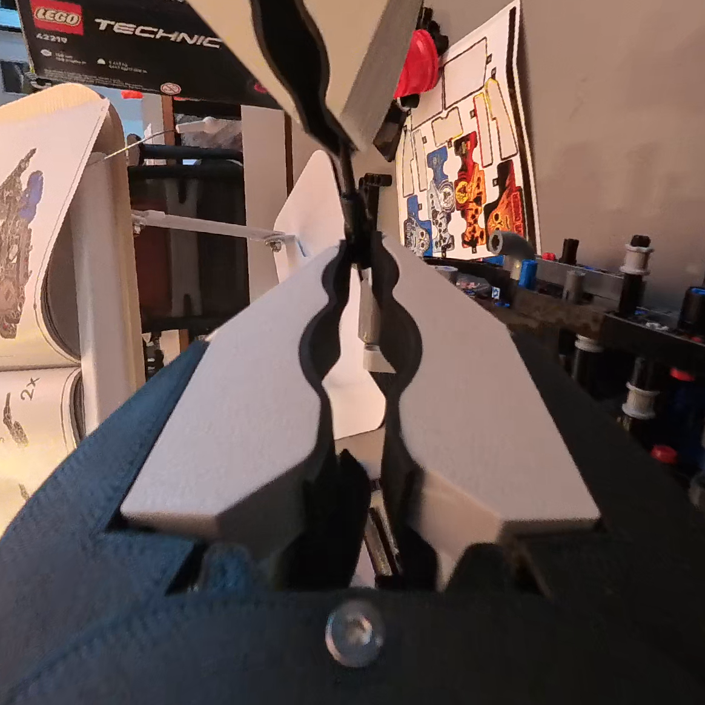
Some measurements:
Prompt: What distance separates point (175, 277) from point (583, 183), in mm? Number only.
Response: 1369

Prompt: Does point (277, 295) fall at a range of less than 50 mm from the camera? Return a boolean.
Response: false

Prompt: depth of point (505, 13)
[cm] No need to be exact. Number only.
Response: 19

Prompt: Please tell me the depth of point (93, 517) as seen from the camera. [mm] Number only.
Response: 68

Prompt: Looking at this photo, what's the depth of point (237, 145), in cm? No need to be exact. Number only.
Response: 300

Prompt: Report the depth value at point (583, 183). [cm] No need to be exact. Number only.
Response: 18

